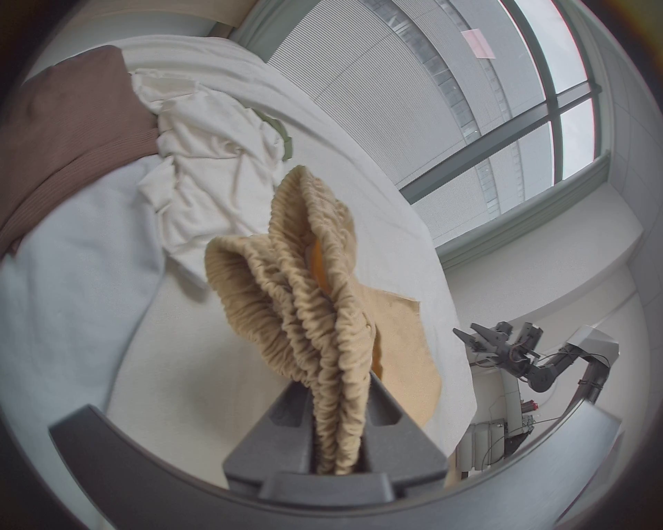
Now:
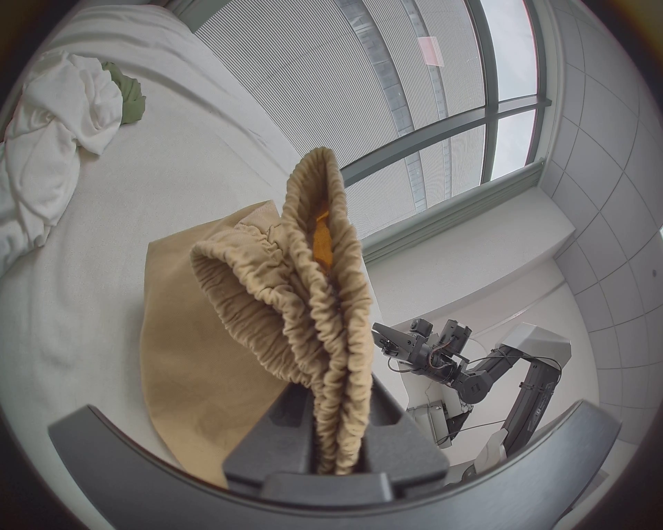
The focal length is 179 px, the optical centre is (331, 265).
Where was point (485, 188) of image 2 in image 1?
[558, 189]
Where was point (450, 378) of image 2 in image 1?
[524, 372]
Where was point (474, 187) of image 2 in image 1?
[547, 188]
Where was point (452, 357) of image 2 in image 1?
[526, 354]
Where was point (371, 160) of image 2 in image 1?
[446, 169]
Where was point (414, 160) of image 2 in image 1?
[483, 164]
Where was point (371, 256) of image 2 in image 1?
[449, 262]
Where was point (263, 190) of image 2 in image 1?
[374, 212]
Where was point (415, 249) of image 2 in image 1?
[492, 256]
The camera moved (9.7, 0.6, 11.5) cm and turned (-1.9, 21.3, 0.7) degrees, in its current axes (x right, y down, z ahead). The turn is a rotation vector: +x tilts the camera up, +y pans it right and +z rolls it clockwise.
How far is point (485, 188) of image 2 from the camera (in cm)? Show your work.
Match in image 1: (558, 189)
Lens distortion: too large to triangulate
Depth by eye ≈ 137.0 cm
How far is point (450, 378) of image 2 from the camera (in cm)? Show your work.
Match in image 1: (524, 372)
Lens distortion: too large to triangulate
Depth by eye ≈ 29.3 cm
